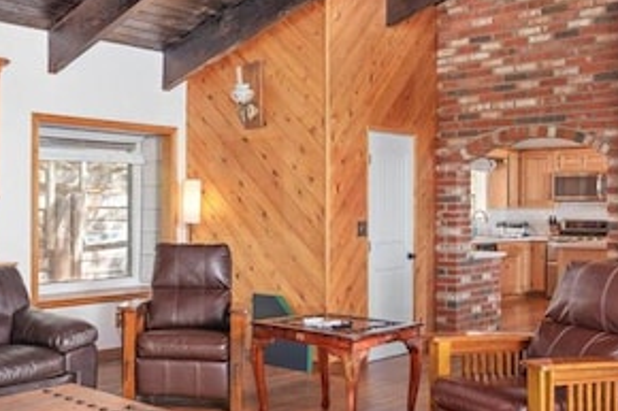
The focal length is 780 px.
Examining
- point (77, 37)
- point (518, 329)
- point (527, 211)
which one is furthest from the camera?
point (527, 211)

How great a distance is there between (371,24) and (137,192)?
2.59 meters

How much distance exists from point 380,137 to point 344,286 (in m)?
1.33

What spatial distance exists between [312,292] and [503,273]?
5.03 meters

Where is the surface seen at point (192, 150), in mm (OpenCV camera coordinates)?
(-1076, -510, 7103)

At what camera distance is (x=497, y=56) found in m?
7.05

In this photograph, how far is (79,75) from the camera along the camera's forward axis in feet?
20.4

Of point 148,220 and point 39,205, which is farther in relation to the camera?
point 148,220

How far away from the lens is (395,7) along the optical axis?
6849 mm

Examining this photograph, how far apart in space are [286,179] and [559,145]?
567 centimetres

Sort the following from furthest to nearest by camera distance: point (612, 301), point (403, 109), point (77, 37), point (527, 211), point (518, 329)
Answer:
point (527, 211)
point (518, 329)
point (403, 109)
point (77, 37)
point (612, 301)

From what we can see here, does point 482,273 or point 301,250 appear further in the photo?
point 482,273

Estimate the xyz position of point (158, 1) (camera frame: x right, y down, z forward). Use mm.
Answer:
(-1174, -1589, 6006)

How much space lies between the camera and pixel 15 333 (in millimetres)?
4613

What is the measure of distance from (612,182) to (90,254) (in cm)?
437

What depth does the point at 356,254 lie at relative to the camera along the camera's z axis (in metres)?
6.43

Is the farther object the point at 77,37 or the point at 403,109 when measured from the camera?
the point at 403,109

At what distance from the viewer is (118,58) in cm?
653

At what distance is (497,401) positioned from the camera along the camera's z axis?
363 cm

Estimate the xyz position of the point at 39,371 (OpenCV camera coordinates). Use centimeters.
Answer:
(-152, 94, 421)

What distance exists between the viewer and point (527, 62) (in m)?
6.87

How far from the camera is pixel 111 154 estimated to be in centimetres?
694

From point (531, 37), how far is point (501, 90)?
48 centimetres
